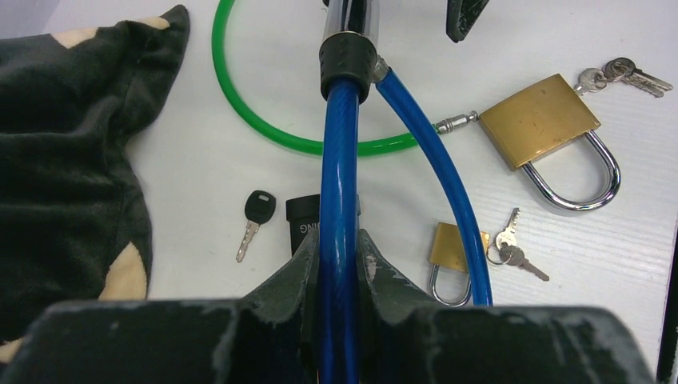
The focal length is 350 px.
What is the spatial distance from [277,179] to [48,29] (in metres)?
0.417

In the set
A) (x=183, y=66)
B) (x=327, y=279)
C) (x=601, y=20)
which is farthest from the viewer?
(x=183, y=66)

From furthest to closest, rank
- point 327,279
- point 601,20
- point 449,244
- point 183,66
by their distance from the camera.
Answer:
point 183,66
point 601,20
point 449,244
point 327,279

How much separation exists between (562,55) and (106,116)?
15.35 inches

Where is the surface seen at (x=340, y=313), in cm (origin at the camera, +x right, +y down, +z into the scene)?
(-0.1, 3.7, 10.5)

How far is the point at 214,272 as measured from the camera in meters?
0.298

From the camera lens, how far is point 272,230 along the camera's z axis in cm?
29.6

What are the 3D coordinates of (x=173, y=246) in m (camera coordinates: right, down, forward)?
(-0.156, 0.049, 0.315)

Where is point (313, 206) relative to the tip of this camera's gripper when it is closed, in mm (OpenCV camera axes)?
(-21, -8, 112)

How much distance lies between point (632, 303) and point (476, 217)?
10.8 cm

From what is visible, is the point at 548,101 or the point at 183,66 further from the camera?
the point at 183,66

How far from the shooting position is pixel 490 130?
0.853 ft

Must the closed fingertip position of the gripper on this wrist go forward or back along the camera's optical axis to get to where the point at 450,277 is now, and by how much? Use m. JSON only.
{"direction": "forward", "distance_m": 0.101}

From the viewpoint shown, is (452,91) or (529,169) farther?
(452,91)

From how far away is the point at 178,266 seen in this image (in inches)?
12.14

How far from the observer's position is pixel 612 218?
23.6 cm

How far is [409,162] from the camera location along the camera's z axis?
0.926 ft

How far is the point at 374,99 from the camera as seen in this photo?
30.7 cm

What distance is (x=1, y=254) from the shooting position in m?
0.217

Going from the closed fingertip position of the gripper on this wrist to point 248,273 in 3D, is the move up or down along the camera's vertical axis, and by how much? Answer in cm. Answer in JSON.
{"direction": "down", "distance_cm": 4.9}

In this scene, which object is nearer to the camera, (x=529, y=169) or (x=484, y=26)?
(x=529, y=169)

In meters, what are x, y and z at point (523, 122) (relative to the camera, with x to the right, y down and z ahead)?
(0.131, -0.052, 0.252)

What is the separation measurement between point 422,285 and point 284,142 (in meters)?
0.167

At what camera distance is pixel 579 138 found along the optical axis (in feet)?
0.832

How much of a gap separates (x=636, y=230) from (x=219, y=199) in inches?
12.77

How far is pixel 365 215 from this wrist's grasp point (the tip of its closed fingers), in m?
0.131

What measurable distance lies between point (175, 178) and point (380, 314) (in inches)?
12.83
